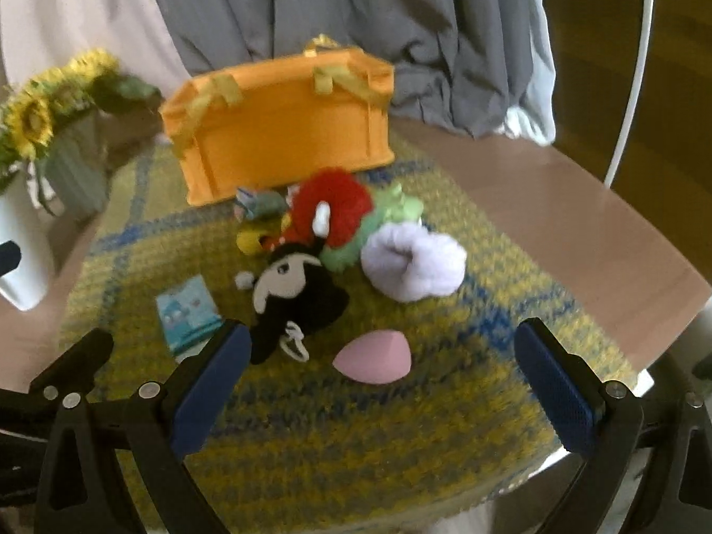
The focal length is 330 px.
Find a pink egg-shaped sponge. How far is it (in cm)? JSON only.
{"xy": [374, 358], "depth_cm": 20.2}
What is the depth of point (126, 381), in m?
0.189
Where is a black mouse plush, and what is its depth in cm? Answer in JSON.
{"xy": [298, 290], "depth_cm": 21.2}
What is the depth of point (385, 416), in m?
0.191
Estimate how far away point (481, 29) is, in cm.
42.7
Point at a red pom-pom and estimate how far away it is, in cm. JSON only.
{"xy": [332, 202], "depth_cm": 27.2}
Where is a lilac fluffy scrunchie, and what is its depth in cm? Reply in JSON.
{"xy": [414, 266], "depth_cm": 23.8}
